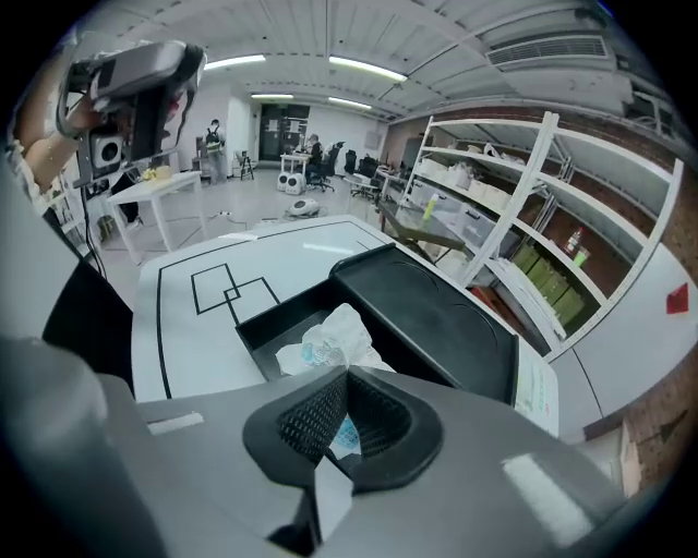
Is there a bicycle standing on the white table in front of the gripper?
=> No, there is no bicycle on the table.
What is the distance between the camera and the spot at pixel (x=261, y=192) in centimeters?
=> 295.9
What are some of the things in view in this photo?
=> Shelves, tables, people, a black tray, a crumpled white item, ceiling lights
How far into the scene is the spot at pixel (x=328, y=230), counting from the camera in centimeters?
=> 43.8
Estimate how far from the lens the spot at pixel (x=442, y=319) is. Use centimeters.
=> 17.2
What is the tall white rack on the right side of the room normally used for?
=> Storing things on shelves
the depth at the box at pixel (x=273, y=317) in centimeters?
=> 16.3
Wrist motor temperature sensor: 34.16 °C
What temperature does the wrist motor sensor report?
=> 34.16 °C
